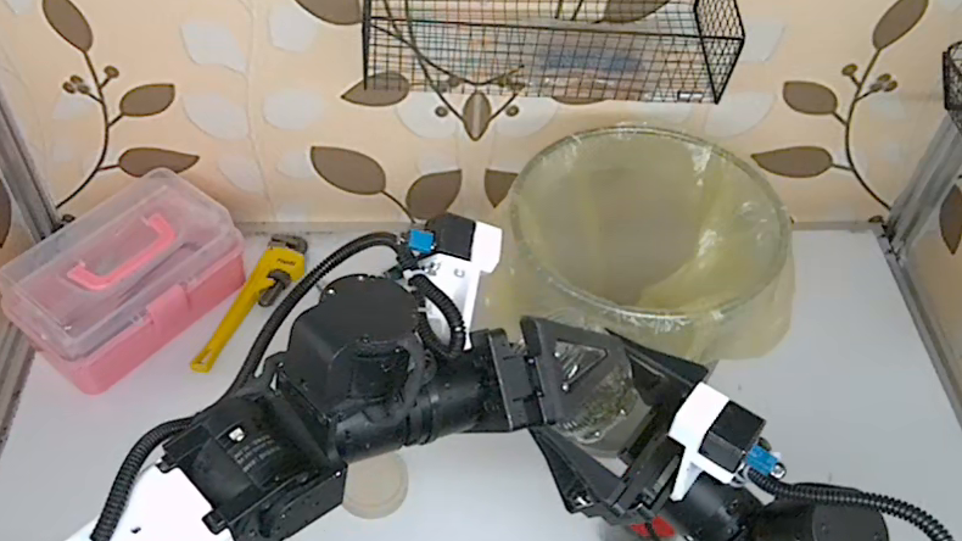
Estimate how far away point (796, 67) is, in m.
1.09
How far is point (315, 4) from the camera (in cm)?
100.5
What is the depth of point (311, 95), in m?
1.10
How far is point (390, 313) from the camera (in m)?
0.49
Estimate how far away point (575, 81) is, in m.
0.88
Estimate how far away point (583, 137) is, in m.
0.93
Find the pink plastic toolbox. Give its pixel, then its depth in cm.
(102, 295), 101.4 cm
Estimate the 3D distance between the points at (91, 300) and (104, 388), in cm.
12.5
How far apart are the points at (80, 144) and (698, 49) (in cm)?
76.8
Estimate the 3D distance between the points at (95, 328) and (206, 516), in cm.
59.9
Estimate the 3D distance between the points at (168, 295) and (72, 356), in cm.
12.7
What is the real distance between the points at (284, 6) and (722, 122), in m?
0.56
